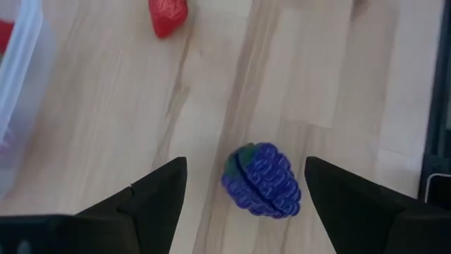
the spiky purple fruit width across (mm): 45
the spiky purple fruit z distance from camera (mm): 147
